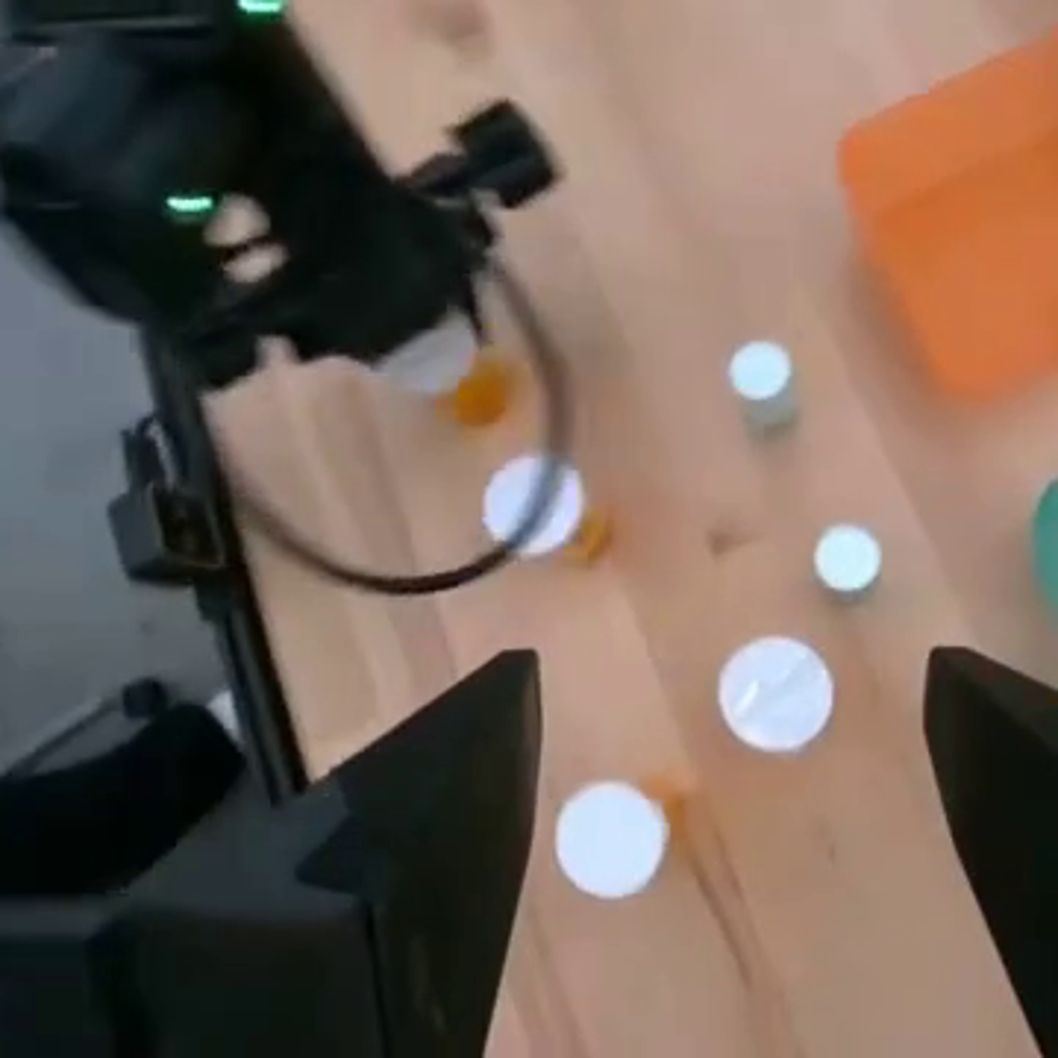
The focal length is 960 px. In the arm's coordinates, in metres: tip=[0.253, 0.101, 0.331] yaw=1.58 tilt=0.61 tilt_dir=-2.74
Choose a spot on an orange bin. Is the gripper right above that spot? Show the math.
Orange bin: pixel (1041, 268)
Where the gripper would land: (865, 713)
Gap right in the image ≈ 0.091 m
Gap up in the image ≈ 0.208 m
Image right, in the arm's axes = (cos(yaw), sin(yaw)) = (cos(1.58), sin(1.58)) = (-0.009, 1.000)
Image up, in the arm's axes = (-sin(yaw), cos(yaw)) = (-1.000, -0.009)
Move = gap right * image right + gap up * image up = 0.091 * (-0.009, 1.000) + 0.208 * (-1.000, -0.009) = (-0.209, 0.089) m
New position = tip + move = (0.253, 0.101) + (-0.209, 0.089) = (0.044, 0.190) m
Length of the move = sqrt((-0.209)^2 + 0.089^2) = 0.227 m
Lined up (within 0.02 m)? 0.227 >= 0.02, so no
